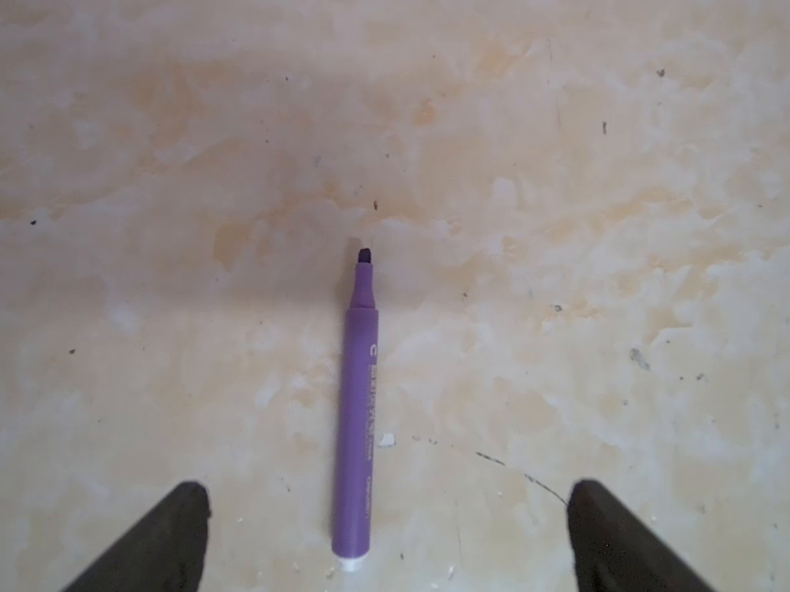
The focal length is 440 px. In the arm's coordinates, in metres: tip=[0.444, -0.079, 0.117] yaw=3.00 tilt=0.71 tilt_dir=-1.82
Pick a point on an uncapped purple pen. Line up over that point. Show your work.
Uncapped purple pen: at (354, 413)
Going straight down, the gripper lands at: (365, 442)
Error right in the picture ~ -0.005 m
Error up in the picture ~ 0.011 m
Picture right, in the arm's axes = (cos(yaw), sin(yaw)) = (cos(3.00), sin(3.00)) = (-0.990, 0.141)
Picture up, in the arm's axes = (-sin(yaw), cos(yaw)) = (-0.141, -0.990)
Move = error right * picture right + error up * picture up = -0.005 * (-0.990, 0.141) + 0.011 * (-0.141, -0.990) = (0.003, -0.012) m
Goal = tip + move = (0.444, -0.079) + (0.003, -0.012) = (0.447, -0.091) m
Distance to move = sqrt(0.003**2 + (-0.012)**2) = 0.012 m
Already lined up (within 0.02 m)? 0.012 < 0.02, so yes
